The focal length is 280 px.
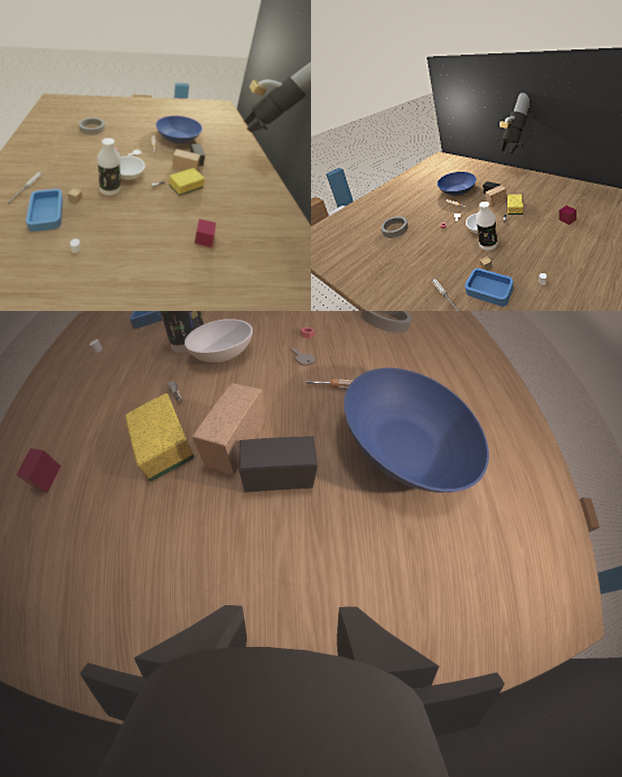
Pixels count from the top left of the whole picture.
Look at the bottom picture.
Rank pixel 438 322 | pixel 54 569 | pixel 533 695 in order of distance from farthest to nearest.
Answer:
pixel 438 322 > pixel 533 695 > pixel 54 569

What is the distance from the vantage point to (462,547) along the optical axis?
10.49 inches

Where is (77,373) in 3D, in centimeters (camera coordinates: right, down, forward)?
(-42.4, -30.9, 29.9)

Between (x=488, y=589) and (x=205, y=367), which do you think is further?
(x=205, y=367)

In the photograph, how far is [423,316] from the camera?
420 mm

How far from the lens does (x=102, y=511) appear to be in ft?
0.79

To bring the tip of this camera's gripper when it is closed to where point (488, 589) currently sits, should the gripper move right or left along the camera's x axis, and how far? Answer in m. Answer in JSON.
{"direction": "right", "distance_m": 0.203}

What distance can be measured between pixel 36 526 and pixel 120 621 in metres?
0.19

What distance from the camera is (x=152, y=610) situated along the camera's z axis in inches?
8.64

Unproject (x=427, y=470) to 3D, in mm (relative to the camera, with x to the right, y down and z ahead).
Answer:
(131, -83, 283)

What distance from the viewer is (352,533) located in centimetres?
25.8

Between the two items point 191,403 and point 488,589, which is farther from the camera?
point 191,403

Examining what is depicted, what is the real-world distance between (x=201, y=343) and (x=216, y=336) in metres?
0.03

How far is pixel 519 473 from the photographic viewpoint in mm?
311

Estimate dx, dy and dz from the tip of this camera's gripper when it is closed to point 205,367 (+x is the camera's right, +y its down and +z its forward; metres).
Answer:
(-0.138, -0.277, 0.200)

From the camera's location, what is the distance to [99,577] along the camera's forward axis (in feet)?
0.72

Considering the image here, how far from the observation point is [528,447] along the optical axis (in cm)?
33.1

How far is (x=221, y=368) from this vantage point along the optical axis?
309mm

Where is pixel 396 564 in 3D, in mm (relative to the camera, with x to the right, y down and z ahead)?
(82, 19, 254)

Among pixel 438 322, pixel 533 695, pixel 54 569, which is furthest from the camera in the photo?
pixel 438 322

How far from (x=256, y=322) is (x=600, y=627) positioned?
0.77m

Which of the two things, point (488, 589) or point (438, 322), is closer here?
point (488, 589)

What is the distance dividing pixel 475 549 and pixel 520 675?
0.17m

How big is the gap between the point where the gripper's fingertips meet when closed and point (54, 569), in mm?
303

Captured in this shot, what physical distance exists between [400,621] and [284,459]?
179 millimetres

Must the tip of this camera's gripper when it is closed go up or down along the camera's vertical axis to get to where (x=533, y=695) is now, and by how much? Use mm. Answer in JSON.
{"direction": "down", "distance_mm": 178}

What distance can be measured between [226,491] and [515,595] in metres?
0.34
